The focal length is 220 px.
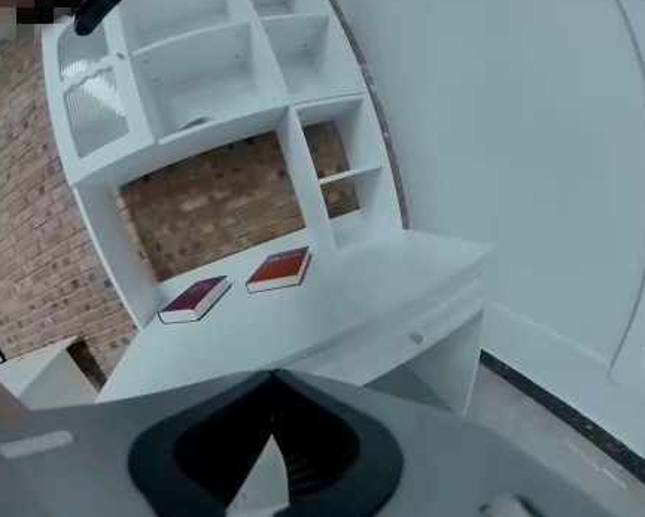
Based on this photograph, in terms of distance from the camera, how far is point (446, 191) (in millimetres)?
896

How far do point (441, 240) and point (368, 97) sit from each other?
526 millimetres

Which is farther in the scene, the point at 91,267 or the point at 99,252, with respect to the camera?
the point at 91,267

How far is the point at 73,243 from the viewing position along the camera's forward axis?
0.609 metres

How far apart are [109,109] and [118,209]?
38.7 centimetres

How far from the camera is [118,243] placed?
22.30 inches

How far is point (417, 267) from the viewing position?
0.559m

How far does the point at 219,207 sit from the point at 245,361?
68.9cm

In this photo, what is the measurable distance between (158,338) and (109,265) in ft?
0.909

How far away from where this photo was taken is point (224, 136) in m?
0.662

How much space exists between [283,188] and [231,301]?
550 millimetres

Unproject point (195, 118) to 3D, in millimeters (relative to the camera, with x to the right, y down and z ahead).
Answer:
(-456, -538, 677)

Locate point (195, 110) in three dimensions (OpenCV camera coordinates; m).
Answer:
(-0.455, -0.568, 0.670)

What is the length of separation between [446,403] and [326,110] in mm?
1289

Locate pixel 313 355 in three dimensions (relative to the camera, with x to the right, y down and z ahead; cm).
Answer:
(-1.2, 17.4, 39.0)

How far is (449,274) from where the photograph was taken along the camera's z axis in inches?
19.29

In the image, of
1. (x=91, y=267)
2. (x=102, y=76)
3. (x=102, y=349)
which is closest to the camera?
(x=102, y=76)

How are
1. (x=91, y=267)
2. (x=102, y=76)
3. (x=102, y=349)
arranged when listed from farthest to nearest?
(x=102, y=349) → (x=91, y=267) → (x=102, y=76)

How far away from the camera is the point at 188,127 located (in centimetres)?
57.4

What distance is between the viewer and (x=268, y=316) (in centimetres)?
50.3

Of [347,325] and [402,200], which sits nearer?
[347,325]

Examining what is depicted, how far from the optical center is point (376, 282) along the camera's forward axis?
1.775 ft

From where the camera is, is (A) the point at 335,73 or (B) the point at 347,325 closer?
(B) the point at 347,325
